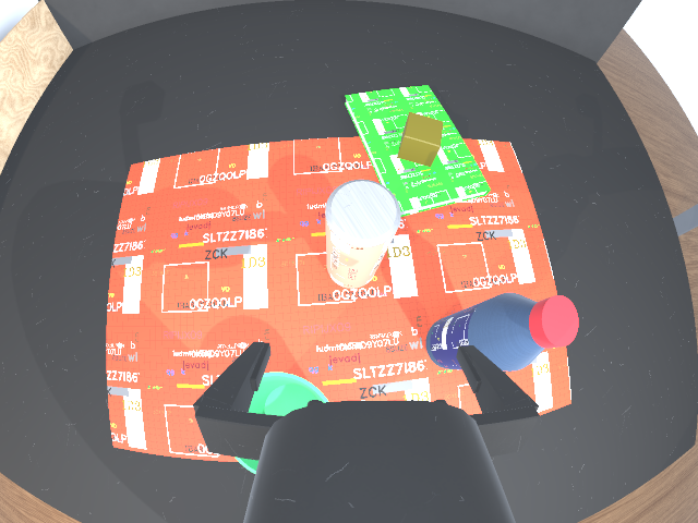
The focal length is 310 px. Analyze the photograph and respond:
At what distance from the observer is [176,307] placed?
31.3 centimetres

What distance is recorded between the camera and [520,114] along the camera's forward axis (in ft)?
1.439

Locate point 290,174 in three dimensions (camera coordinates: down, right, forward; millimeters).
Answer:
(-106, -71, 370)

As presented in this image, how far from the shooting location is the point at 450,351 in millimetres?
251

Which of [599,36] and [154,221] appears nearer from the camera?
[154,221]

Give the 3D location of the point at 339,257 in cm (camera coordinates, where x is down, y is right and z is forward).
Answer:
(-0.3, -0.7, 24.5)

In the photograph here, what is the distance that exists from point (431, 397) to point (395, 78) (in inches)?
17.89

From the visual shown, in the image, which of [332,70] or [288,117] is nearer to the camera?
[288,117]

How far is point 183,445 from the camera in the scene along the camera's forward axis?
0.267 m

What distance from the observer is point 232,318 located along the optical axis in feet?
1.032

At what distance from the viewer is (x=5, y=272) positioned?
301 mm

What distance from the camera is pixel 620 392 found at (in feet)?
1.003

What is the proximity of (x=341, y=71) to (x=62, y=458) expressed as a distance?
0.709m

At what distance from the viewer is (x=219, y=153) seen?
1.235 ft

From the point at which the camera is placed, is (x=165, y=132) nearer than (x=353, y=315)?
No

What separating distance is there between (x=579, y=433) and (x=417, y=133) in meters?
0.434

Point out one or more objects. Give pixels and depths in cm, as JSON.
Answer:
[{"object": "bottle", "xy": [504, 330], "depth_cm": 18.0}, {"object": "block", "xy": [420, 140], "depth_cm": 32.7}, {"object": "can", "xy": [359, 230], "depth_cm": 20.7}, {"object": "book", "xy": [409, 177], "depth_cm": 36.1}]

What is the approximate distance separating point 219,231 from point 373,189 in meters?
0.210
